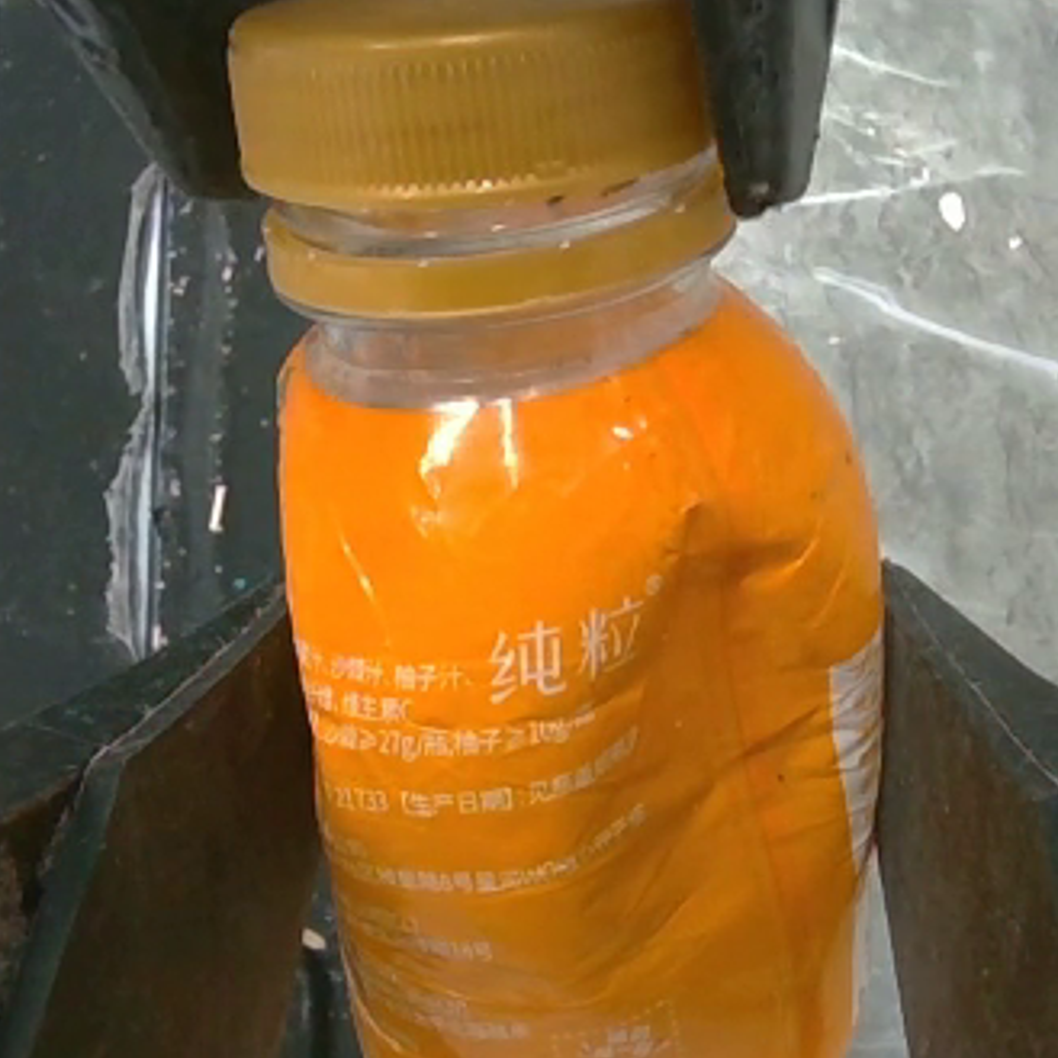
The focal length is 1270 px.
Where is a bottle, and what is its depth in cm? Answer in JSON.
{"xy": [580, 535], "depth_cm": 9.7}
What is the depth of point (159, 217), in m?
0.325
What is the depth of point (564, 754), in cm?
9.9
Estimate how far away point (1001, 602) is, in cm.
26.7
